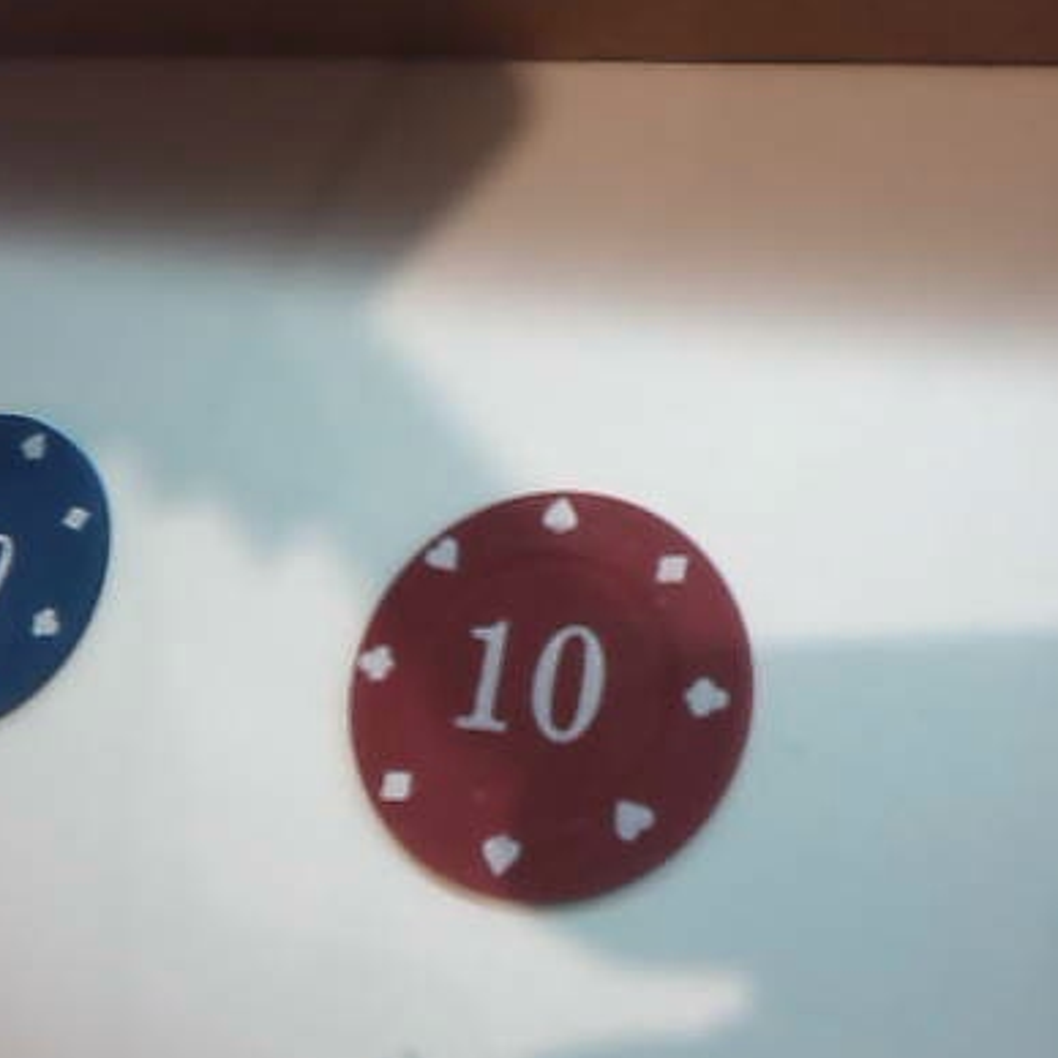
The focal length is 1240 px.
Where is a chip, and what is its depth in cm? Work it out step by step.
Location: (552, 663)
Endpoints: (458, 884), (644, 511)
Size in pixels = sqrt((644 - 458)**2 + (884 - 511)**2) = 417 px
Actual size ~ 3.9 cm
Distance from the camera = focal length * actual size / size in pixels = 1240 * 3.9 / 417 = 11.6 cm
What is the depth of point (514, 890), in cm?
11.0
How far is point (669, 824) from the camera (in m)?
0.107
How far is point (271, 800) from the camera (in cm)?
12.3
